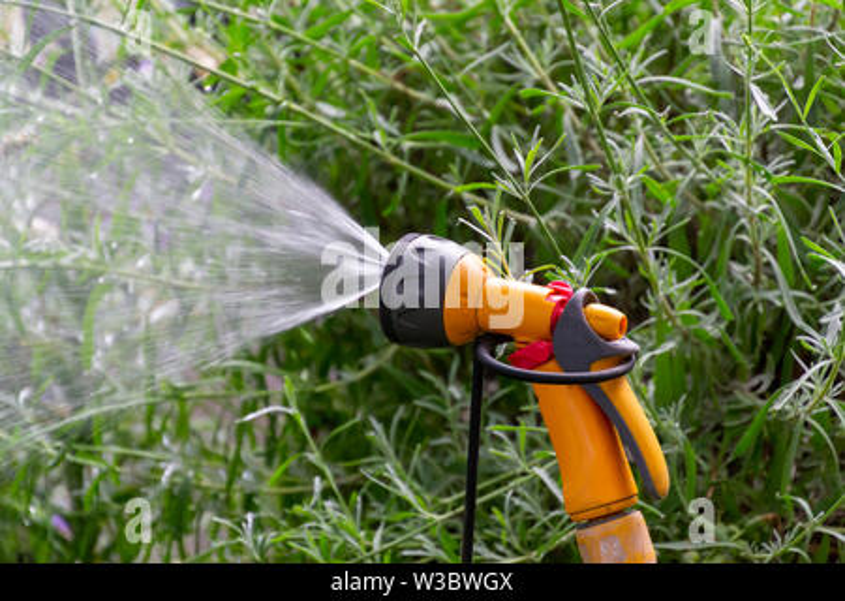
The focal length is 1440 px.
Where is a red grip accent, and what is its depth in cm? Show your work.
Position in the image: (543, 346)
Edges: (524, 369), (566, 282)
Span in the image = sqrt((566 - 524)**2 + (369 - 282)**2) = 97 px
Actual span ~ 4.6 cm
Distance from the camera = focal length * actual span / span in the image = 1440 * 4.6 / 97 = 68.3 cm
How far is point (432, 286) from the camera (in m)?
0.684
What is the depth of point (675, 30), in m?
0.887
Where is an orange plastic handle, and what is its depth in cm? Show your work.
Position in the image: (635, 431)
Edges: (603, 359), (665, 494)
Span in the image = sqrt((665 - 603)**2 + (494 - 359)**2) = 149 px
Actual span ~ 7.0 cm
Distance from the camera = focal length * actual span / span in the image = 1440 * 7.0 / 149 = 67.7 cm
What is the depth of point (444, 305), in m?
0.683
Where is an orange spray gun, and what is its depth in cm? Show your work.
Position in the image: (556, 370)
Edges: (417, 235), (654, 558)
Span in the image = sqrt((654 - 417)**2 + (558 - 235)**2) = 401 px
Actual span ~ 19.1 cm
Distance from the camera = focal length * actual span / span in the image = 1440 * 19.1 / 401 = 68.6 cm
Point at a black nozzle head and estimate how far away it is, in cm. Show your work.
Position in the image: (417, 290)
Edges: (406, 344), (429, 235)
Span in the image = sqrt((429 - 406)**2 + (344 - 235)**2) = 111 px
Actual span ~ 5.3 cm
Distance from the camera = focal length * actual span / span in the image = 1440 * 5.3 / 111 = 68.8 cm
